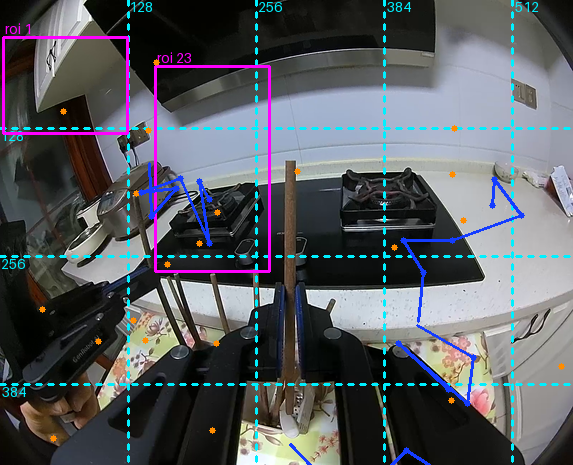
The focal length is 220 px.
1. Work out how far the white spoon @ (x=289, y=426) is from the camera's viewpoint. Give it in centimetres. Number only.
17.2
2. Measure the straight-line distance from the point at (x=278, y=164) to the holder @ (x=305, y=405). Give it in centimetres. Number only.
75.8
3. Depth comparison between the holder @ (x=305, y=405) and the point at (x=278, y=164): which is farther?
point at (x=278, y=164)
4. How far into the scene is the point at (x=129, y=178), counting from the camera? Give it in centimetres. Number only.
66.0
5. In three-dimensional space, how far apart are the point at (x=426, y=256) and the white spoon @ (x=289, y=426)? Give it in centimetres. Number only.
34.8
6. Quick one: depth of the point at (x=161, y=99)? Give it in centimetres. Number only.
58.1
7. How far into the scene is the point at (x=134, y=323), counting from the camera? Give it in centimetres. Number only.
69.7
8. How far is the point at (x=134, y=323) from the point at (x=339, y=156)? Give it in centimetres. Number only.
103.8
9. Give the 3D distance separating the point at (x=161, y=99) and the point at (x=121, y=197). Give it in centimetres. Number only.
38.3
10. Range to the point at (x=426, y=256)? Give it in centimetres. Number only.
34.4
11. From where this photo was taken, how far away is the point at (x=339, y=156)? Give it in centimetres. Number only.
73.1
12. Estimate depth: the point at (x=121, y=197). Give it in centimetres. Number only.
60.8
